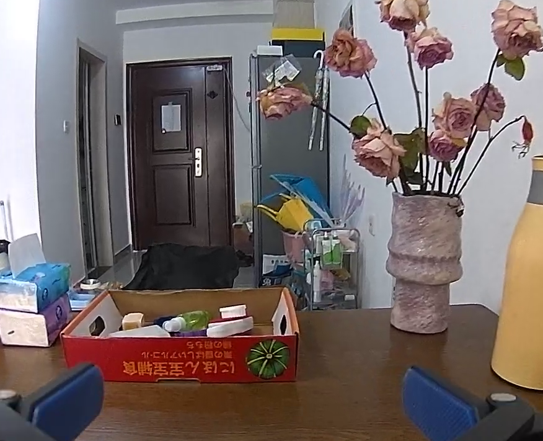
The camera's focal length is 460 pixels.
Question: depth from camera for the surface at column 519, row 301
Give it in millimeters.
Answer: It's 549 millimeters away.

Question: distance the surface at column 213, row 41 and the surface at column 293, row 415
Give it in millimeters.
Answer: Close to 4785 millimeters.

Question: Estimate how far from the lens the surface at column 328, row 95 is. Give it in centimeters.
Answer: 322.1 centimeters from the camera.

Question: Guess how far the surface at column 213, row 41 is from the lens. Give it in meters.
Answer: Roughly 4.729 meters from the viewpoint.

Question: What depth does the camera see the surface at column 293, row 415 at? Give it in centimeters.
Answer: It's roughly 51.5 centimeters from the lens.

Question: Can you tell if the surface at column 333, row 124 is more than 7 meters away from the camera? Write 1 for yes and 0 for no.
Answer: 0

